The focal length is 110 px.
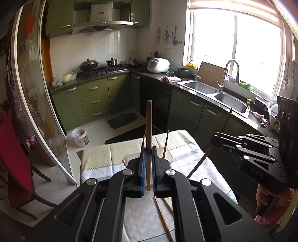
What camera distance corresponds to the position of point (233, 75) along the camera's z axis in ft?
3.572

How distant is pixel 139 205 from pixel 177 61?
1829mm

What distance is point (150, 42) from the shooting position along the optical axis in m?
1.737

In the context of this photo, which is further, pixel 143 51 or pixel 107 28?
pixel 143 51

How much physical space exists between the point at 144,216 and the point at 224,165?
1.019 m

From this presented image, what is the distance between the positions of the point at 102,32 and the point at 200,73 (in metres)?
1.810

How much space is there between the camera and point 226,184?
0.377m

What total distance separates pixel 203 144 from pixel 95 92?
1.596m

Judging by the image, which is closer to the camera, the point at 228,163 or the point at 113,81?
the point at 228,163

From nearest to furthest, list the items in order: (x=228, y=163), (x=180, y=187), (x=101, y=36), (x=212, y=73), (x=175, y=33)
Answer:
(x=180, y=187) → (x=228, y=163) → (x=212, y=73) → (x=175, y=33) → (x=101, y=36)

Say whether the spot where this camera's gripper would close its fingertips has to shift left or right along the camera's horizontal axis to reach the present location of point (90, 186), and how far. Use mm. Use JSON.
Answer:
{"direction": "left", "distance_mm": 37}

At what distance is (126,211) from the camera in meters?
0.312

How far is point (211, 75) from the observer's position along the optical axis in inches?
48.12

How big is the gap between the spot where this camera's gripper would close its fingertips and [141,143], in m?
0.465

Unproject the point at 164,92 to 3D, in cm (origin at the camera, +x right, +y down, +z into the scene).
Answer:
(18.8, -34.3, 129.8)

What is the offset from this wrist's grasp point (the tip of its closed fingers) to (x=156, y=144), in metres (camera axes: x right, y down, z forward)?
(0.043, 0.082, 0.454)

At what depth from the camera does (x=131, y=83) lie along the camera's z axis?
1.808m

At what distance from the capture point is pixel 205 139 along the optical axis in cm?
104.1

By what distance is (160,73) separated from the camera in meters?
1.537

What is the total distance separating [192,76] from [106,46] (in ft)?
5.285

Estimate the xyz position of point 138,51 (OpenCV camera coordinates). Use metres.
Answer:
(-0.197, -1.459, 2.036)

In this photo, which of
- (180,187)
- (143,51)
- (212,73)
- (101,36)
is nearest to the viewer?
(180,187)

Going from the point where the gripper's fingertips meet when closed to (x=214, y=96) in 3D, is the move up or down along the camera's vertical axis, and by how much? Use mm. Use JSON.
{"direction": "up", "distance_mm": 287}

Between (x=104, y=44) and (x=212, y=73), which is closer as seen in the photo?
(x=212, y=73)

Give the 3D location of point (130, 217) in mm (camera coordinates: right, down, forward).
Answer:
(-59, 333, 293)

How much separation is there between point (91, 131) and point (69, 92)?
0.721m

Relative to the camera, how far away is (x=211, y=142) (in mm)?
162
